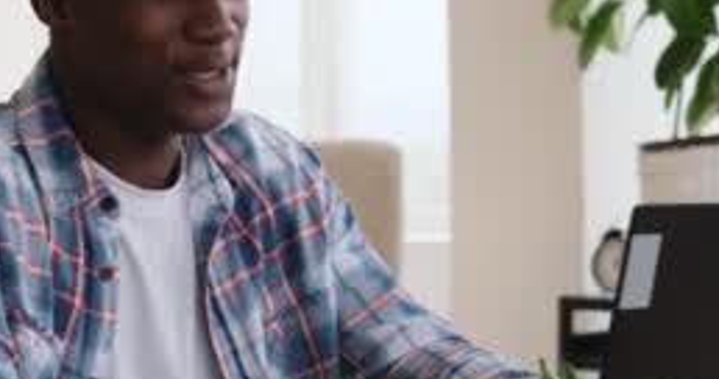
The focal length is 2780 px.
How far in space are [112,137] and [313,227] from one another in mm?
217

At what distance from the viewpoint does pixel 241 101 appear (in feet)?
20.9

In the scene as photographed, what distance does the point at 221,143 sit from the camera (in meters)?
2.60

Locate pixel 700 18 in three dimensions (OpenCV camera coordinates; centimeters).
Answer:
(55, -28, 445)

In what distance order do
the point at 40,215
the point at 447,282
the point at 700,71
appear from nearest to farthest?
the point at 40,215, the point at 700,71, the point at 447,282

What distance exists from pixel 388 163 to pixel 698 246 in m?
1.95

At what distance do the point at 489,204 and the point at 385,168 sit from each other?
4.47 feet

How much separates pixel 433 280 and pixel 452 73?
2.80ft

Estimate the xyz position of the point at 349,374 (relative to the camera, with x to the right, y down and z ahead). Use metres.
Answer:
(-0.01, 0.17, 2.60)

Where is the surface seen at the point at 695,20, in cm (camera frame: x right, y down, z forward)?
(54, -27, 445)

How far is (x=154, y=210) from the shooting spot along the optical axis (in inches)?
98.3

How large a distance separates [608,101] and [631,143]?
0.32ft

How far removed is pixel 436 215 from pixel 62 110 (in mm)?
3464

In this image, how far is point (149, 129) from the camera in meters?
2.48

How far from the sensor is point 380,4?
601 centimetres

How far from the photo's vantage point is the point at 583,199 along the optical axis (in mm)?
4964

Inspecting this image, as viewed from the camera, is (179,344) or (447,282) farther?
(447,282)

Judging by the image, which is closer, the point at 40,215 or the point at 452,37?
the point at 40,215

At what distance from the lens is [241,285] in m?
2.51

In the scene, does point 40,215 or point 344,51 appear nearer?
point 40,215

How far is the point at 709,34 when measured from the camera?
450cm

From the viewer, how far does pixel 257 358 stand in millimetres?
2485

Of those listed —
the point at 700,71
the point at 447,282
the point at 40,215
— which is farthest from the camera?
the point at 447,282
